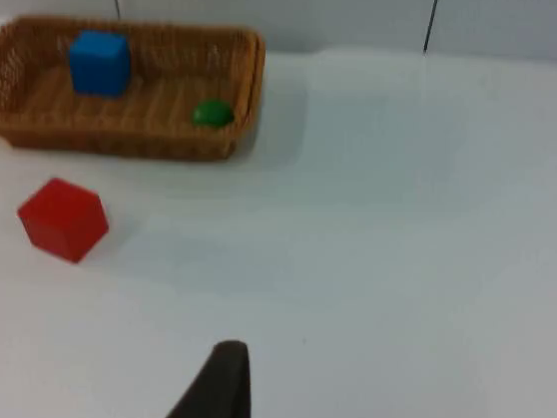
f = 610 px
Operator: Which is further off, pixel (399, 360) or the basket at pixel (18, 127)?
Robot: The basket at pixel (18, 127).
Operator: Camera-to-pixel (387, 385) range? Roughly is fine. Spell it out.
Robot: Forty-five centimetres.
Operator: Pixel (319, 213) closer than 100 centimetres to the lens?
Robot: Yep.
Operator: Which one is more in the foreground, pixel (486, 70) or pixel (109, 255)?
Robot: Pixel (109, 255).
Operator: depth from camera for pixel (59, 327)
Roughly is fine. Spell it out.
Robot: Forty-nine centimetres.
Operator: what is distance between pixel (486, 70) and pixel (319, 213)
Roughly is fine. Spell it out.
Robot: Thirty-three centimetres.
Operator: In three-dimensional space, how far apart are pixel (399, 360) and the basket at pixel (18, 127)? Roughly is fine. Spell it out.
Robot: Forty-one centimetres.
